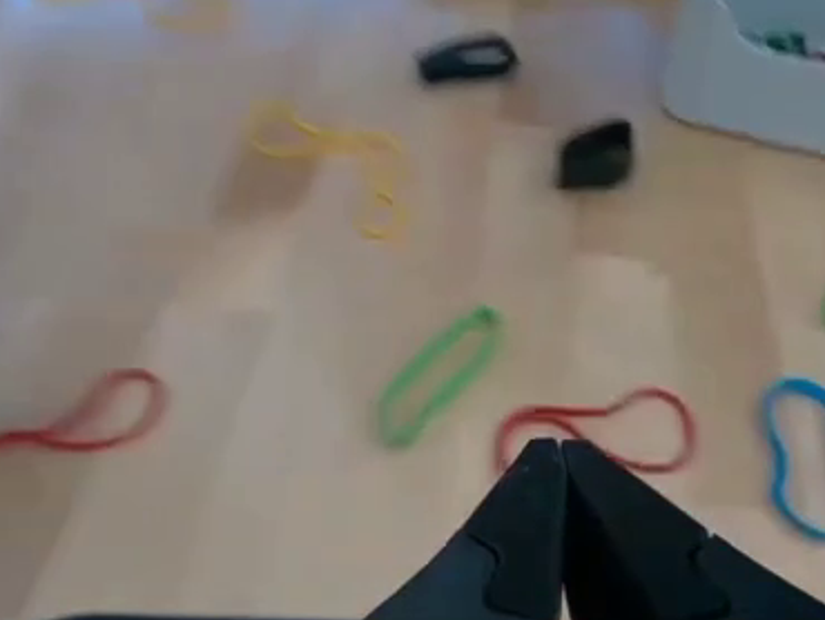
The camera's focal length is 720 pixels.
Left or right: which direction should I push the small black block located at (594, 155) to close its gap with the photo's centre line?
Left.
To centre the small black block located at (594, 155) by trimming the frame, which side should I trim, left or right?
Left.
